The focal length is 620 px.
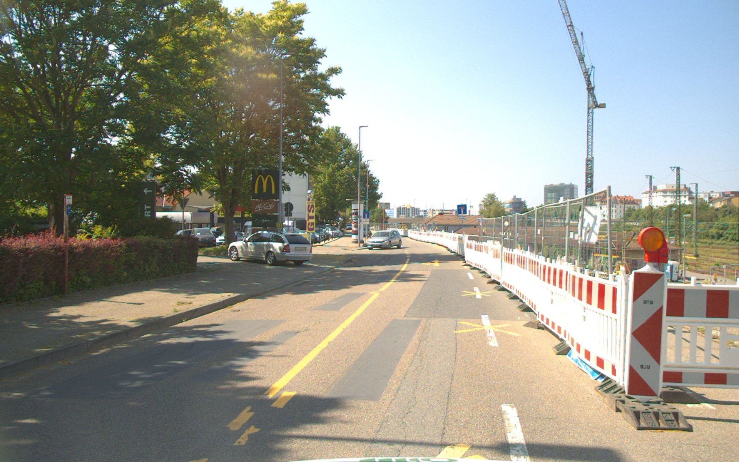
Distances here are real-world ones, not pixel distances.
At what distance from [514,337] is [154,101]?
19.9 m

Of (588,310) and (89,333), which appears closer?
(588,310)

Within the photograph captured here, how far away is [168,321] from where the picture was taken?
10.5 meters

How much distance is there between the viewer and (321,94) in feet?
114

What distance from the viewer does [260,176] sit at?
34.0 meters

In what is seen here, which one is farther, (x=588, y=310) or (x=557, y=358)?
(x=557, y=358)

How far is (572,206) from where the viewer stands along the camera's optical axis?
34.0 ft

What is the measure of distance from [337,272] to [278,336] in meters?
15.1

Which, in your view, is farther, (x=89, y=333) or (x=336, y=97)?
(x=336, y=97)

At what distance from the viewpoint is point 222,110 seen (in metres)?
32.5

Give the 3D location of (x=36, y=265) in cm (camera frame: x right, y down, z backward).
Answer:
(-653, 71, -1198)

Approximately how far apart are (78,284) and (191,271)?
6504mm

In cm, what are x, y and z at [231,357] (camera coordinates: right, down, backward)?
(-180, 155, -775)

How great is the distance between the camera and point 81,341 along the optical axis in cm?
838

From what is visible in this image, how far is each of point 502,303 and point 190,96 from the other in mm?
16546

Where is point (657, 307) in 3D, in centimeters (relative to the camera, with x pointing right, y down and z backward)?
(239, 64, -525)

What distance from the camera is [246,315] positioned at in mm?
11877

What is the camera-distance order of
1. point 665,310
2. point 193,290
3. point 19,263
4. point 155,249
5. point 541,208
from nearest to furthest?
1. point 665,310
2. point 19,263
3. point 541,208
4. point 193,290
5. point 155,249

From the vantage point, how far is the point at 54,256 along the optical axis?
12520 mm

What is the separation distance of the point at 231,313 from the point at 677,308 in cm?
857

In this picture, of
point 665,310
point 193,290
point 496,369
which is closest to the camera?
point 665,310

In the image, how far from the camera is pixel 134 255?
15.8m

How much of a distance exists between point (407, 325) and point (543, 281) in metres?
2.32
